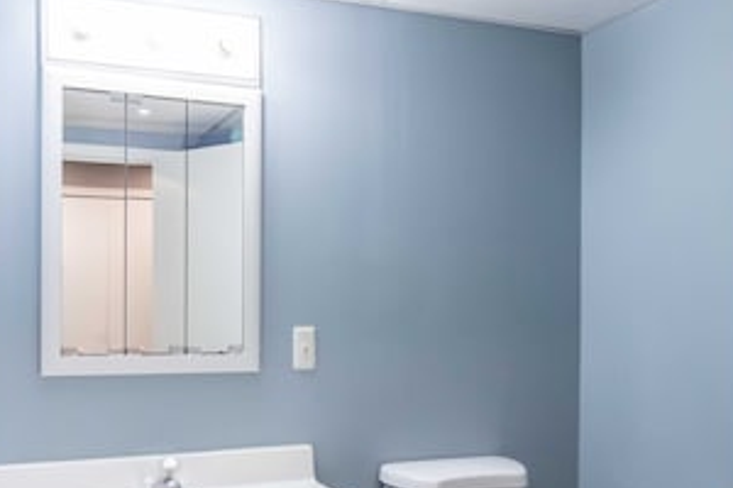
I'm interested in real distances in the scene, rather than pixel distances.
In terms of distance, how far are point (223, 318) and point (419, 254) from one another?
26.2 inches

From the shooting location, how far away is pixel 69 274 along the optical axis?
1.75 meters

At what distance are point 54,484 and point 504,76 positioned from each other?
1.88 m

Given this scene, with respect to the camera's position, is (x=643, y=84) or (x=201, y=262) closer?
(x=201, y=262)

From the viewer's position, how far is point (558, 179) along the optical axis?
2.55m

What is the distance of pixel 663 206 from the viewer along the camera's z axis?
7.53ft

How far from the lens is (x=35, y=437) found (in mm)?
1657

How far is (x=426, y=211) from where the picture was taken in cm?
229

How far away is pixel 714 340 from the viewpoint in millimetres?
2103

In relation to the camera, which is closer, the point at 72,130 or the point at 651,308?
the point at 72,130

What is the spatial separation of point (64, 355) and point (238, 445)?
55 centimetres

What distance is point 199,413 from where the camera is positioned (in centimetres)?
188

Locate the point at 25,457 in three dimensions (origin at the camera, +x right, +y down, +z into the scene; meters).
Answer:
(-0.88, 0.55, 1.64)

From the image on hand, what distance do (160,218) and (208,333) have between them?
347 mm

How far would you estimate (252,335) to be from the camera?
1.96 m

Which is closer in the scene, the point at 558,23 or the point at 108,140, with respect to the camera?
the point at 108,140

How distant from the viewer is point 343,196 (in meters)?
2.17

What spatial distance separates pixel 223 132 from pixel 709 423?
158 centimetres

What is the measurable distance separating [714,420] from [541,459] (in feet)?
1.75

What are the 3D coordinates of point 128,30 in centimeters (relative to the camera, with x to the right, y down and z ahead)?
(-65, -57, 189)

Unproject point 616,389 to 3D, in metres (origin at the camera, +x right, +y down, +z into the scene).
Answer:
(0.78, 0.48, 2.38)
